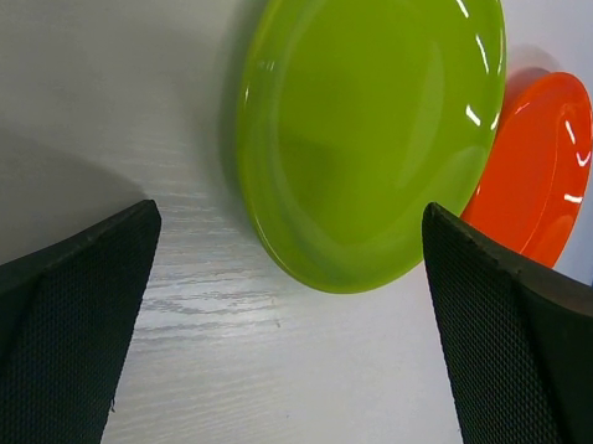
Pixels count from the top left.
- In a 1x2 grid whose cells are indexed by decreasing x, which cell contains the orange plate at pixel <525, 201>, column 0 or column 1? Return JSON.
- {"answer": "column 0"}
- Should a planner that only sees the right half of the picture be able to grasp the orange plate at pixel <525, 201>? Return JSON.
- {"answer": "yes"}
